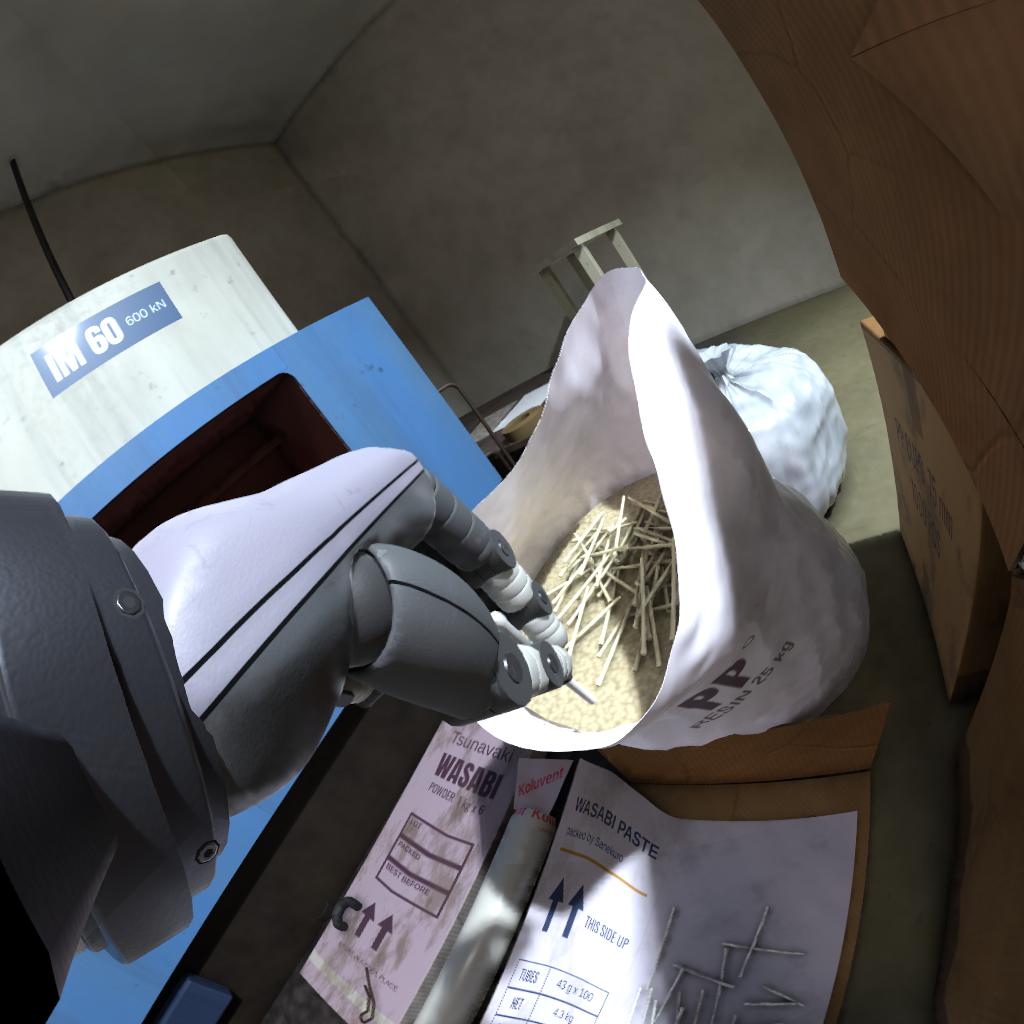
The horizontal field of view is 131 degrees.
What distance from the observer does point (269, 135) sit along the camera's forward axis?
6.922 ft

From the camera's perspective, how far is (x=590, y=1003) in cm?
34.7

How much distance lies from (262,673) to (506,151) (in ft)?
9.287

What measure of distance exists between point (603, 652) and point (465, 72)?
2967mm

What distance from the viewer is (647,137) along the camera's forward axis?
1.683 meters

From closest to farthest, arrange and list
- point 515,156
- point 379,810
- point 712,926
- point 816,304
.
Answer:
point 712,926, point 379,810, point 816,304, point 515,156

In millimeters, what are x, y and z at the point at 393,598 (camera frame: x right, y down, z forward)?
(-21, 15, 76)

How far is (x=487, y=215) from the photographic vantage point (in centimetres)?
227.5

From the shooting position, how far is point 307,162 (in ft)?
7.556

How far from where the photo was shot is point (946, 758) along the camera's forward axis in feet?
1.130

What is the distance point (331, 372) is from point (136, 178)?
2395 millimetres

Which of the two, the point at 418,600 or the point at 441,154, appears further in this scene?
the point at 441,154

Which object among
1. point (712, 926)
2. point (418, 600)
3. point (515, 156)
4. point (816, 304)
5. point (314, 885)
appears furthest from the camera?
point (515, 156)

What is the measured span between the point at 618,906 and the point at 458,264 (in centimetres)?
304.4

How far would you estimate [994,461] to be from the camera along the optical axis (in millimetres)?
178

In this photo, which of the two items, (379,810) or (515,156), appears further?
(515,156)

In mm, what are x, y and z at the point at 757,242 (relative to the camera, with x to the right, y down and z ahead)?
(1305, -1433, 1829)

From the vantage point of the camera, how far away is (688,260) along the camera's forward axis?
2053 millimetres

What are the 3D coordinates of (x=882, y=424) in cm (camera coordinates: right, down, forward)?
(102.2, -24.1, 92.2)

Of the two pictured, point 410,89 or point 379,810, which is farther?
point 410,89

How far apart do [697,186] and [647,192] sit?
0.905 ft

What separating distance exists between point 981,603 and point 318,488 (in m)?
0.623

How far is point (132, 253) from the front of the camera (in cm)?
143.8
